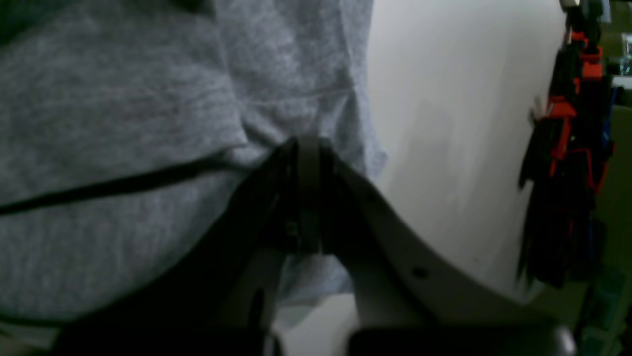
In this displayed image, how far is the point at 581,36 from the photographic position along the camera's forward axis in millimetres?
384

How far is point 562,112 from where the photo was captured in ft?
1.194

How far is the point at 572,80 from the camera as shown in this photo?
0.367 m
